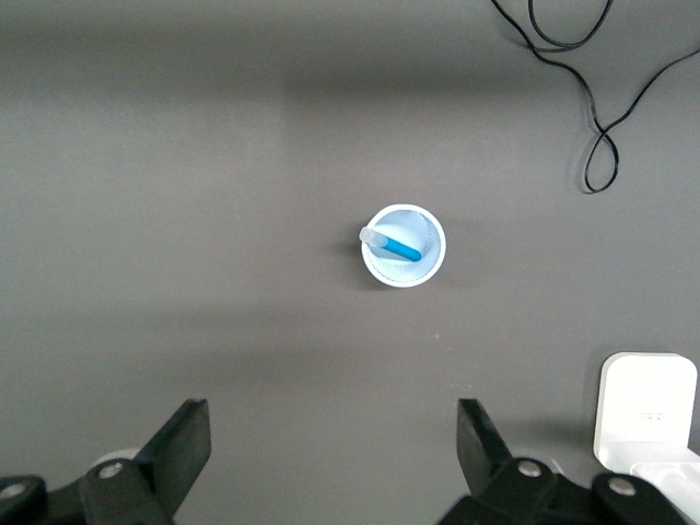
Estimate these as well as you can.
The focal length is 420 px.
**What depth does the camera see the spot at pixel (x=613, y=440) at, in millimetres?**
582 mm.

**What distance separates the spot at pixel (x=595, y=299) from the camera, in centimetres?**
56.1 cm.

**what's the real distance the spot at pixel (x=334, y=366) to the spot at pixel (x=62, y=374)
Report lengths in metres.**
0.387 m.

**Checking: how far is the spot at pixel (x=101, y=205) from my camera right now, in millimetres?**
558 mm.

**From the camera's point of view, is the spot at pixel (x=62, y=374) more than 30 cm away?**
Yes.

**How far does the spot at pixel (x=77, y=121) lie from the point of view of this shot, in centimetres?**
54.2 cm.

